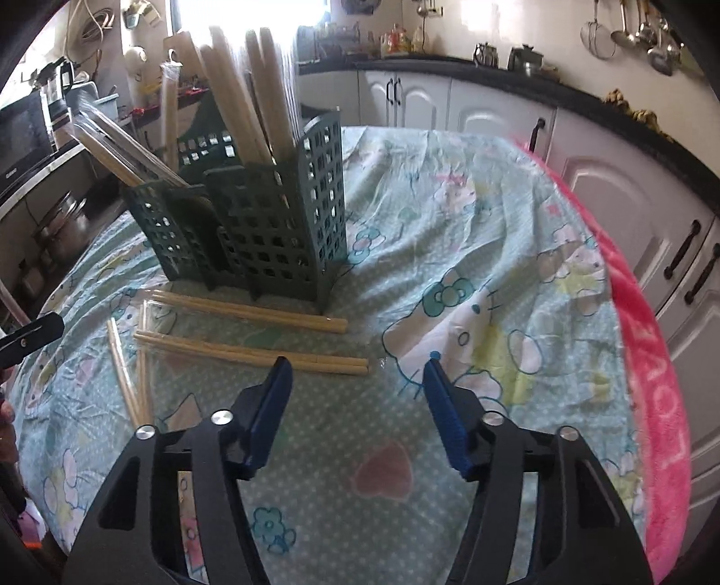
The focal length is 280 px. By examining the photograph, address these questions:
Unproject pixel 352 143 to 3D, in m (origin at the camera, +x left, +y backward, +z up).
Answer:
(0.009, -0.425, 0.262)

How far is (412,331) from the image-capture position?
6.93 inches

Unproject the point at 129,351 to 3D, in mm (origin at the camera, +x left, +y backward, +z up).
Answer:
(195, -172, -47)

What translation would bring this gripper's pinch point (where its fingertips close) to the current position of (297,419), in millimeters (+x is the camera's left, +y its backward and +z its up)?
(35, -12, -32)

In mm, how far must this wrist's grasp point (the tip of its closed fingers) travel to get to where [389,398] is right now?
32

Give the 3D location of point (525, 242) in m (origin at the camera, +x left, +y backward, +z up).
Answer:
(-0.159, -0.224, 0.051)

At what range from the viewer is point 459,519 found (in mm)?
97

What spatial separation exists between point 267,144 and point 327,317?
0.114m

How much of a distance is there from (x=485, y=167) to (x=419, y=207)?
179 millimetres

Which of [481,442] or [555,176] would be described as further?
[555,176]

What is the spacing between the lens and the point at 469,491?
107mm

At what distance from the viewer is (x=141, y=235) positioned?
0.976 feet

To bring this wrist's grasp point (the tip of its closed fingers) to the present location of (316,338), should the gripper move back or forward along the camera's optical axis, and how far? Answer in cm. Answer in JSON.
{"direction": "forward", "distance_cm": 4.8}

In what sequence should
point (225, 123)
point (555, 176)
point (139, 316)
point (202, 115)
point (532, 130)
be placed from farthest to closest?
point (532, 130) → point (555, 176) → point (139, 316) → point (202, 115) → point (225, 123)

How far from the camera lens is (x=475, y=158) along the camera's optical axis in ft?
1.233

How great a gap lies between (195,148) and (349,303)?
198 millimetres

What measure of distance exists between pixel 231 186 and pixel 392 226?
159 mm

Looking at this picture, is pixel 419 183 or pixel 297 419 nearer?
pixel 297 419

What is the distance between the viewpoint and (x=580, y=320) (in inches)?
6.62

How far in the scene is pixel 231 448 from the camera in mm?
62

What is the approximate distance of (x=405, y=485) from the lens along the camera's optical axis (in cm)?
11.4

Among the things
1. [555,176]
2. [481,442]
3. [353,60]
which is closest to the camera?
[481,442]

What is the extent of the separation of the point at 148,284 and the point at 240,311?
13.3cm

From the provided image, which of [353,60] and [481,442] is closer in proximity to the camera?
[481,442]

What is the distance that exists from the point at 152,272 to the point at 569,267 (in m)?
0.421

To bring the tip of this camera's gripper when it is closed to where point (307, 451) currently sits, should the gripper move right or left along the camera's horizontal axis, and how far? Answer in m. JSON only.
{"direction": "left", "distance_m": 0.028}

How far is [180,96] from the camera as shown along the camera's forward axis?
0.901 meters
